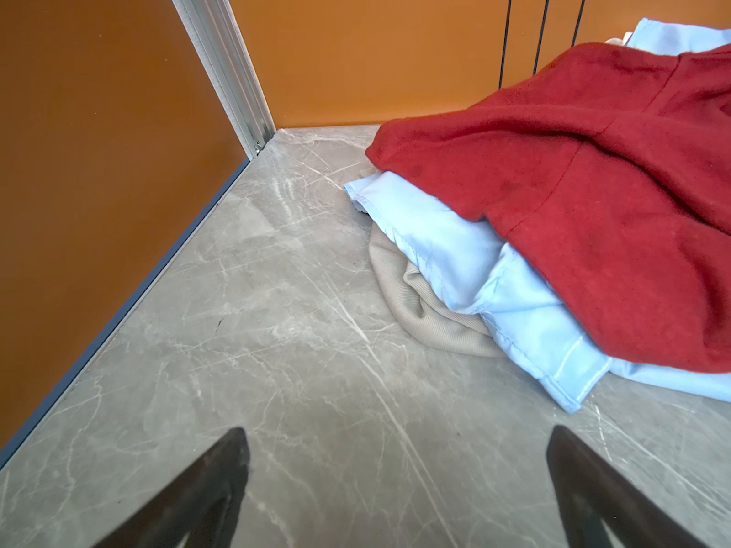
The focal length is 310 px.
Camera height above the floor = 170 millimeters
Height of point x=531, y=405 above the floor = 0 millimeters
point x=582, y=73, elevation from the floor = 78 millimeters
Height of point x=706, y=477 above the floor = 0 millimeters
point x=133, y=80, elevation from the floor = 95 millimeters
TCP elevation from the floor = 67 millimeters
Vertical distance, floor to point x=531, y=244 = 63 millimeters
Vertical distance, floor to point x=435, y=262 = 37 millimeters
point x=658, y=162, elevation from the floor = 68 millimeters
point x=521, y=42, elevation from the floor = 59 millimeters
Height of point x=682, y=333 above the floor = 36 millimeters
